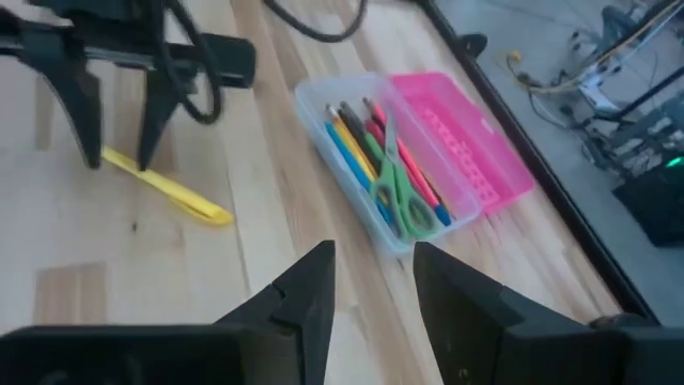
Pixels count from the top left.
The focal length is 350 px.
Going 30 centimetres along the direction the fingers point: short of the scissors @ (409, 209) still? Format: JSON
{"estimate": false}

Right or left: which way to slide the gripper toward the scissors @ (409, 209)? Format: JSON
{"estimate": "right"}

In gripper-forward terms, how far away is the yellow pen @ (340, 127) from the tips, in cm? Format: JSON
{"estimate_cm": 30.0}

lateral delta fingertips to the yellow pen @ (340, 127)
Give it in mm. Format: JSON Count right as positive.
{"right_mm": -14}

